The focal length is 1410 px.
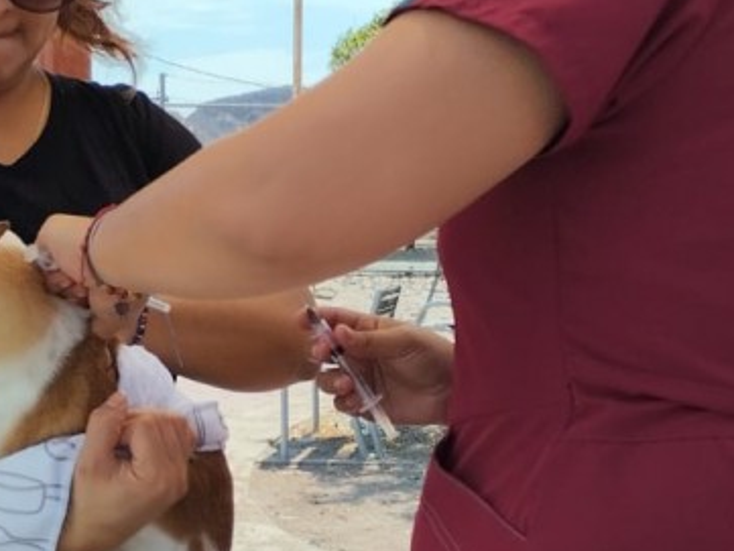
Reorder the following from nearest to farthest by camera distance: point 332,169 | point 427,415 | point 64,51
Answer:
1. point 332,169
2. point 427,415
3. point 64,51

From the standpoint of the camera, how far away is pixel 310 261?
3.13ft

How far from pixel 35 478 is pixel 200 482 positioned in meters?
0.23

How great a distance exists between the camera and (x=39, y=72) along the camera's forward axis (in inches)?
62.7

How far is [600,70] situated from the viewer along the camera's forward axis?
946 millimetres

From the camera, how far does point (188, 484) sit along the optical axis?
132cm

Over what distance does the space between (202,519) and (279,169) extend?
21.9 inches

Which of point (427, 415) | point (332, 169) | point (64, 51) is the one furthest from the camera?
point (64, 51)

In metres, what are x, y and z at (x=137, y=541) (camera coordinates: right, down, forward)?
(-0.22, 0.25, 1.31)

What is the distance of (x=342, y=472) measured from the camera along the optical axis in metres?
9.45

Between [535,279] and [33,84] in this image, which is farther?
[33,84]

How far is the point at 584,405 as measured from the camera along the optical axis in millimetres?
1026

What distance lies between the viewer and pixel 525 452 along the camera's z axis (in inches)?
41.5

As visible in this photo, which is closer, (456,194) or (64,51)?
(456,194)

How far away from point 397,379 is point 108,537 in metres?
0.37

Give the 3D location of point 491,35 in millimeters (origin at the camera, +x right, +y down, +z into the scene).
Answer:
(78, -152, 936)

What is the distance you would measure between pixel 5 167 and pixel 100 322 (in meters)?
0.29

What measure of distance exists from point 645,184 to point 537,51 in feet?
0.45

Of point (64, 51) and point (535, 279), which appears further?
point (64, 51)

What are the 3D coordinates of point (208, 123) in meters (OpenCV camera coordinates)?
(-0.59, -0.57, 5.30)

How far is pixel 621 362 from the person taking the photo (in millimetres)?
1012

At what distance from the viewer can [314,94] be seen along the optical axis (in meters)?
0.95

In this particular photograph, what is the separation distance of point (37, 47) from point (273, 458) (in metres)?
8.54
